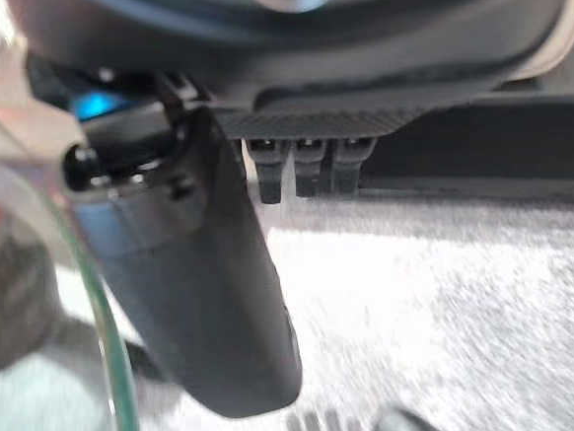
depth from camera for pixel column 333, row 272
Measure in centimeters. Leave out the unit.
49.9
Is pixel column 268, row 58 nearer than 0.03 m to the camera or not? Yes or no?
no
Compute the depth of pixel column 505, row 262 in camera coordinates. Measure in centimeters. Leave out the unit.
45.6
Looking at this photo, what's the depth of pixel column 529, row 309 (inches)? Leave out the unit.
16.3
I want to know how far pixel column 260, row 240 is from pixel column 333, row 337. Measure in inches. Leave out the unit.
16.2
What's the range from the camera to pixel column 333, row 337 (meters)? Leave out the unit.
0.439
